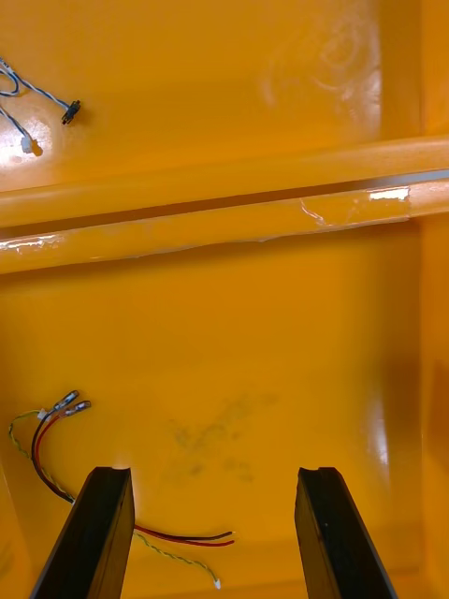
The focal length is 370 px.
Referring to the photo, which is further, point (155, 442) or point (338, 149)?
point (155, 442)

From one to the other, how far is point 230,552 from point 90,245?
0.828 feet

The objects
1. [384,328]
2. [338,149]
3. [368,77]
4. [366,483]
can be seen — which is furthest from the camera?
[366,483]

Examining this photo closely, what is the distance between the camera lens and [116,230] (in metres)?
0.162

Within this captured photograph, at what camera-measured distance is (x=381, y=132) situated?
0.215 m

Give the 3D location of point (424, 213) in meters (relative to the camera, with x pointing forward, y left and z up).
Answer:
(0.166, -0.094, 0.039)

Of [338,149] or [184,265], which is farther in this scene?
[184,265]

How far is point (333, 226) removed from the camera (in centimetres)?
16.4

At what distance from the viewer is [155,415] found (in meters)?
0.252

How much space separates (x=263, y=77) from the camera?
20.7 centimetres

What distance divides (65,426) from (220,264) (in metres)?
0.155

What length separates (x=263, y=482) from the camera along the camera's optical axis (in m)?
0.264

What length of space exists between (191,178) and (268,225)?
39 mm

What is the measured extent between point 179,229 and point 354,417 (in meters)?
0.183

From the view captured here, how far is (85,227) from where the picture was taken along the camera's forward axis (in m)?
0.163

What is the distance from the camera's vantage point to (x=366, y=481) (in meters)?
0.265

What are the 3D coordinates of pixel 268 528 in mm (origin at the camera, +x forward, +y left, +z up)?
(273, -39, -171)
